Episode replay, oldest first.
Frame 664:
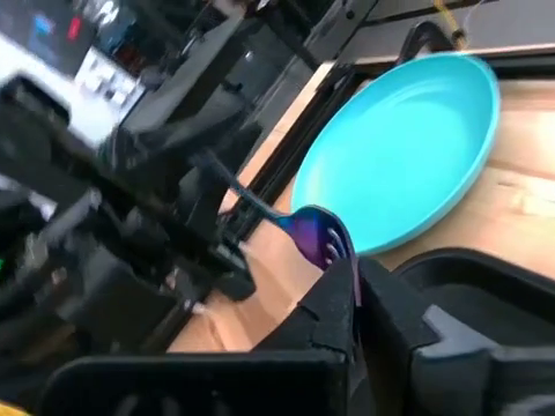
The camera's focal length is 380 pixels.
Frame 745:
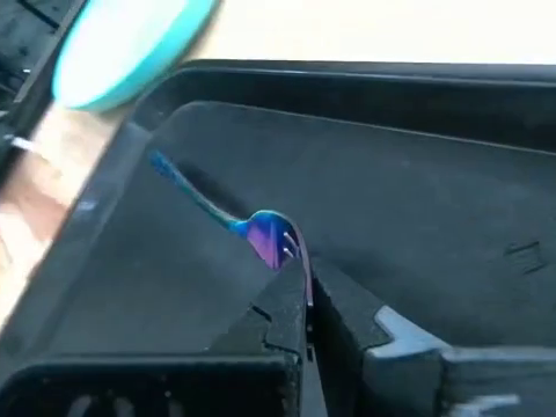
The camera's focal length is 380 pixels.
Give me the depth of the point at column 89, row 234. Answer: 292 mm.
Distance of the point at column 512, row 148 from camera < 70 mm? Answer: No.
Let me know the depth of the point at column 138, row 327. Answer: 226 mm.
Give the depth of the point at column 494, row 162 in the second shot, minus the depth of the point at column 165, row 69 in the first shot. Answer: -1005 mm.
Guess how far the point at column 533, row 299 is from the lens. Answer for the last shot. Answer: 123 mm.
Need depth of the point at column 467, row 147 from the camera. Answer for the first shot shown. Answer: 334 mm.
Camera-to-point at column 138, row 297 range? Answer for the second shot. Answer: 237 mm.
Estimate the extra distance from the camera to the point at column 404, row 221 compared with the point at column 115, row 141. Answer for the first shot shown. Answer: 121 mm.
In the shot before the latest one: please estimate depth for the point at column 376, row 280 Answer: 85 mm.
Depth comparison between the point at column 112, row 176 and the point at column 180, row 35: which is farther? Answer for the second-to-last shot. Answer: The point at column 180, row 35.
